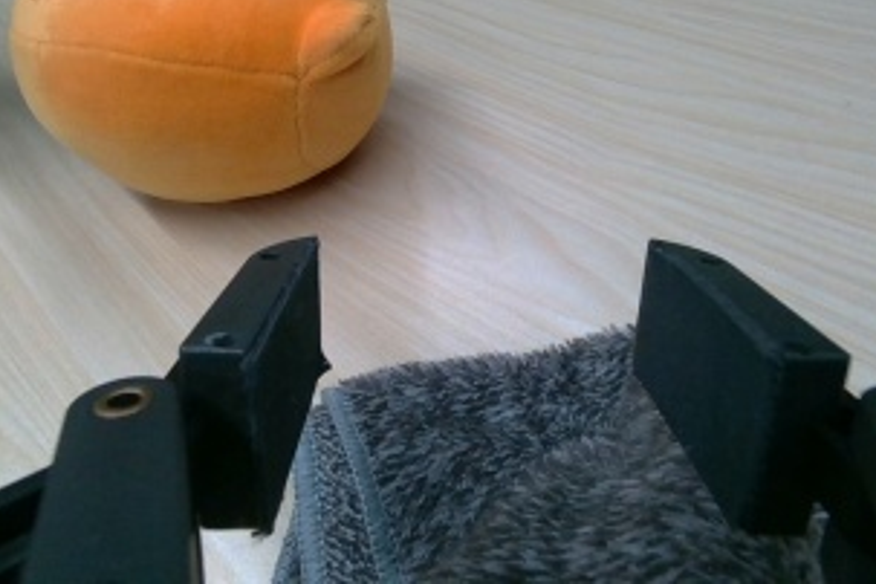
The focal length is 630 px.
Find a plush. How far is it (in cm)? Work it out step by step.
Position in the image: (203, 41)
Edge pixels: (13, 50), (391, 50)
Size in pixels = 391 - 13 = 378 px
True size ≈ 13.1 cm
Depth = focal length · true size / size in pixels = 630 · 13.1 / 378 = 21.8 cm
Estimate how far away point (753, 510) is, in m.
0.073
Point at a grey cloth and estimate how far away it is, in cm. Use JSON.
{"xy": [492, 469], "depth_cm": 14.6}
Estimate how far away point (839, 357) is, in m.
0.068
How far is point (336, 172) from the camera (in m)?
0.275
